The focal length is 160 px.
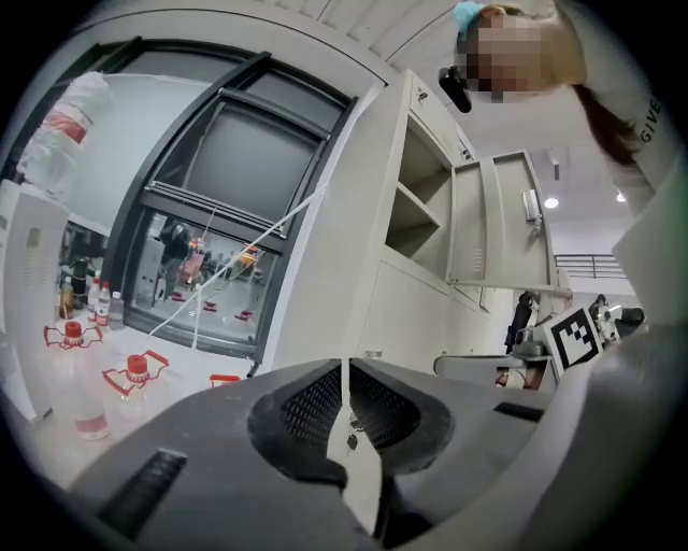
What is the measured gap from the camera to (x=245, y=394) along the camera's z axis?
0.052 meters

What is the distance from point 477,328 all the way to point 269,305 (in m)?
0.997

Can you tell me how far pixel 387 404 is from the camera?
0.064m

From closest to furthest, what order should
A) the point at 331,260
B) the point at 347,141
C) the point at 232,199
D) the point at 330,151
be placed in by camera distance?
the point at 331,260 < the point at 347,141 < the point at 232,199 < the point at 330,151

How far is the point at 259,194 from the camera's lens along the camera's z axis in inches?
33.75

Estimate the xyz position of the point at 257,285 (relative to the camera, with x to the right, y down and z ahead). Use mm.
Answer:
(-488, 63, 841)

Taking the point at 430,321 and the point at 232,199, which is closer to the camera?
the point at 430,321

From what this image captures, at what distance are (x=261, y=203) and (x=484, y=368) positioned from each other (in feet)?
3.644

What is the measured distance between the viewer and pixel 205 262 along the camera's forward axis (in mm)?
691

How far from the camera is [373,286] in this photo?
0.831ft

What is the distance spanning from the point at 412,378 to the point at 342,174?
59.8 centimetres

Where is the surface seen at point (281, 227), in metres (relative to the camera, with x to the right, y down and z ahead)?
(-0.351, -0.259, 0.843)

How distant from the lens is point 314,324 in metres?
0.334

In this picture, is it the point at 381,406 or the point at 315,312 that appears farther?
the point at 315,312

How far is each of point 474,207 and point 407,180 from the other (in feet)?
1.104

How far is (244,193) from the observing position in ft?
2.683

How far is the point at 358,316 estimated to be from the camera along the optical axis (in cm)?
24.0

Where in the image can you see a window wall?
(215, 216)
